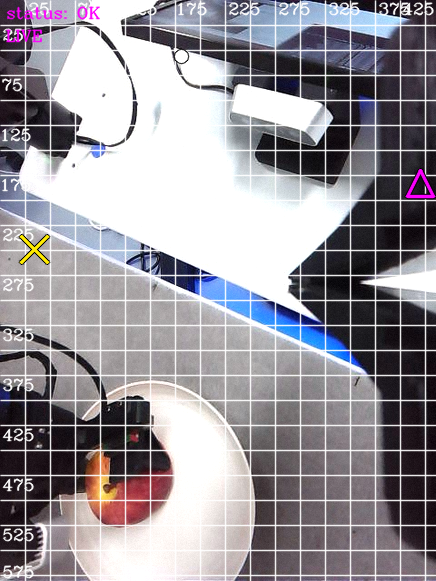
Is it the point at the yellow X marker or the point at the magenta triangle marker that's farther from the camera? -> the point at the yellow X marker
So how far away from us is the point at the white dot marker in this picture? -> ~56.4 centimetres
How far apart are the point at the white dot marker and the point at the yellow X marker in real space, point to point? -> ~32.3 centimetres
